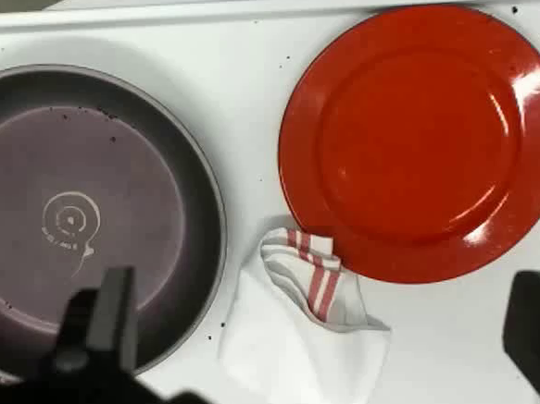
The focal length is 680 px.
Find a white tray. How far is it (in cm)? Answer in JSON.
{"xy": [216, 57], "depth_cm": 63.1}
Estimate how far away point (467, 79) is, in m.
0.62
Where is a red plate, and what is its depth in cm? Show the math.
Position in the image: (422, 127)
Edges: (334, 245), (518, 33)
Apparent size = √((518 - 334)² + (245 - 33)²) = 281 px
Actual size ≈ 24.4 cm
Depth = focal length × actual size / apparent size = 680 × 24.4 / 281 = 59.0 cm
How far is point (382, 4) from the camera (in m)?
0.59
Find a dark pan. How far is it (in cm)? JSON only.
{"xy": [56, 187], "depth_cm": 66.8}
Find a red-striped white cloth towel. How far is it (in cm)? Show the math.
Position in the image: (303, 346)
Edges: (239, 276), (377, 380)
Apparent size = √((377 - 239)² + (380 - 276)²) = 173 px
Actual size ≈ 17.0 cm
Depth = focal length × actual size / apparent size = 680 × 17.0 / 173 = 66.8 cm
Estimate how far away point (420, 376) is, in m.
0.70
